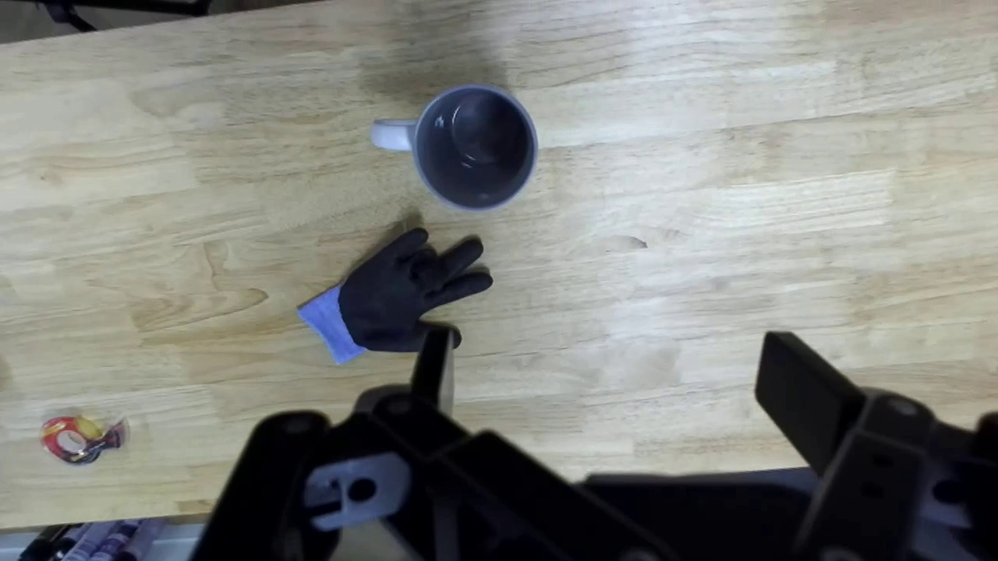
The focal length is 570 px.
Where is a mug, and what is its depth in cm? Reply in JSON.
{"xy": [475, 148], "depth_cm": 49.8}
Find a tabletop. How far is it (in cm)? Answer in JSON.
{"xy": [780, 273], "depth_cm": 54.5}
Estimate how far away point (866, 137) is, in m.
0.495
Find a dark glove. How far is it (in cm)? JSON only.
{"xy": [386, 307], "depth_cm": 54.8}
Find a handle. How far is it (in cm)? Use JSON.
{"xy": [391, 135], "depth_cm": 40.2}
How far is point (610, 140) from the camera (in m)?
0.501
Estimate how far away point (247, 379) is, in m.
0.603
